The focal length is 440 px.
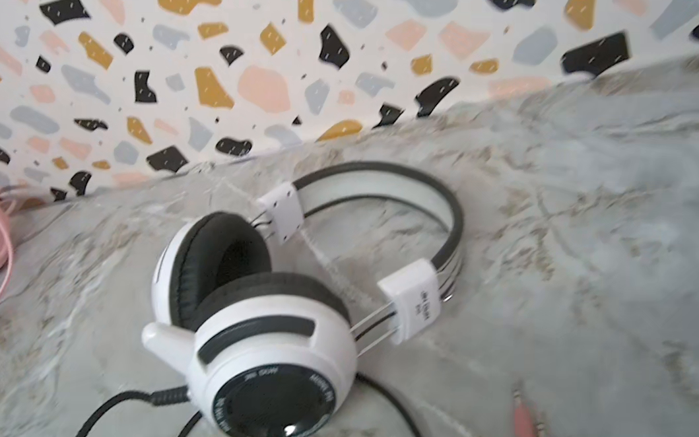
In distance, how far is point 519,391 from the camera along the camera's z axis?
261mm

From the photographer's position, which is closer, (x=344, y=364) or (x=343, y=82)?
(x=344, y=364)

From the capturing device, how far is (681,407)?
236mm

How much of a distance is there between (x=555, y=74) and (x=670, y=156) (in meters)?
0.152

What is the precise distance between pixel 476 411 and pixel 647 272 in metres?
0.133

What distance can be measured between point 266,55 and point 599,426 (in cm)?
41.1

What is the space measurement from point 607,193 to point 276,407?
26.8 centimetres

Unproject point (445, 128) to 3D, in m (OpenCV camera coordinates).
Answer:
(0.092, -0.083, 0.446)

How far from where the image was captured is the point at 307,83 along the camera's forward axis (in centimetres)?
48.8

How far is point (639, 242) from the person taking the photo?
30.2 centimetres

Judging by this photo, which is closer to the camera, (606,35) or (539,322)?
(539,322)

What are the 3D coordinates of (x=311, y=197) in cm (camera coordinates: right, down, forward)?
(-3.6, -1.7, 39.3)

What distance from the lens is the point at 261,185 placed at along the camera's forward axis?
0.473m

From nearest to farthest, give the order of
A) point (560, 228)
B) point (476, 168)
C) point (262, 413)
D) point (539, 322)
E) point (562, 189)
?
point (262, 413) < point (539, 322) < point (560, 228) < point (562, 189) < point (476, 168)

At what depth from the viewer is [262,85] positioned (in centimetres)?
49.3

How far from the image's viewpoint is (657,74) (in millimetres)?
406

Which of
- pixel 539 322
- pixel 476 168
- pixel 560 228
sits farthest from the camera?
pixel 476 168

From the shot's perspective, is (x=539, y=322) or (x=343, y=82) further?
(x=343, y=82)

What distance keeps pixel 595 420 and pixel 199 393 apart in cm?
20.6

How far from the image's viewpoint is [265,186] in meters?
0.471

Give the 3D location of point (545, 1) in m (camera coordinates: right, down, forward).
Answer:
(0.175, -0.184, 0.417)

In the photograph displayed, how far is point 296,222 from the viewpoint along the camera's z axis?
0.385m

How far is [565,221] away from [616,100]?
13.9 centimetres
